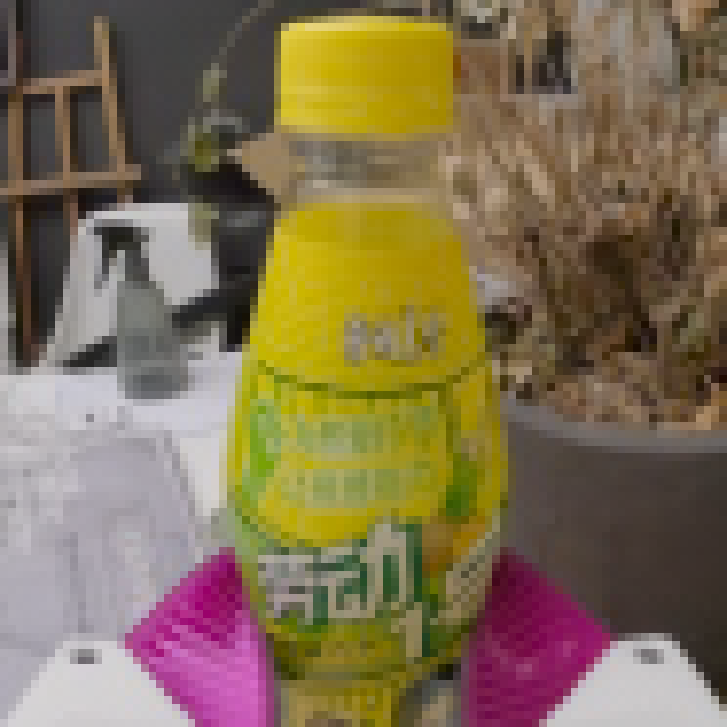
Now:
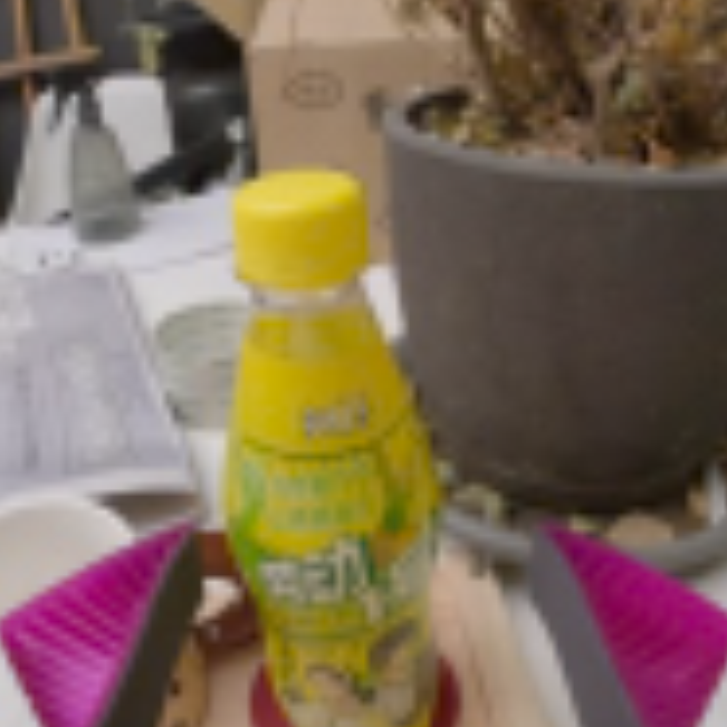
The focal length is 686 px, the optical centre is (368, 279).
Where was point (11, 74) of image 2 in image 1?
[54, 189]
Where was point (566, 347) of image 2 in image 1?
[619, 592]
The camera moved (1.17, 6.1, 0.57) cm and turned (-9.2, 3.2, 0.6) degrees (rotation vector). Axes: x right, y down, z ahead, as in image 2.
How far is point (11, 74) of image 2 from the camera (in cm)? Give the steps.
Match in image 1: (54, 189)
Lens distortion: too large to triangulate
Depth ≈ 201.3 cm
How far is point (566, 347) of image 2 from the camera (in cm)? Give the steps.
Match in image 1: (619, 592)
Lens distortion: too large to triangulate
Depth ≈ 27.5 cm
